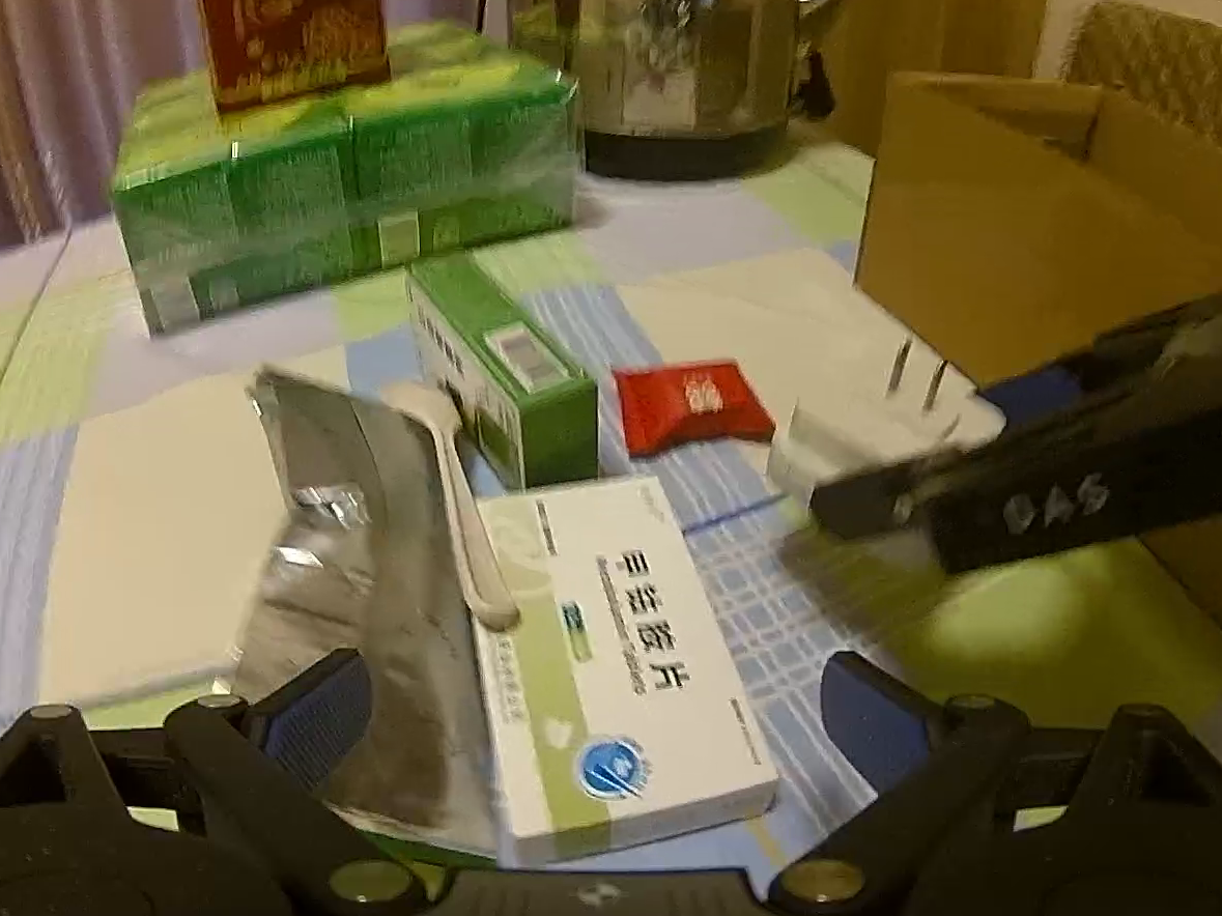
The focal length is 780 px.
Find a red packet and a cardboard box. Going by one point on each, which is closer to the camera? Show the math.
Red packet: pixel (673, 404), depth ≈ 29.6 cm
Cardboard box: pixel (1035, 217), depth ≈ 26.5 cm
Compare the depths: 26.5 < 29.6
Closer: cardboard box
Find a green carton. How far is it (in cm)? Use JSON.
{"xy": [263, 202], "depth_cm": 33.9}
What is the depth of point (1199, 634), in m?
0.234
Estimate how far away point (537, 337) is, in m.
0.258
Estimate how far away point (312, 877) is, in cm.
6.1
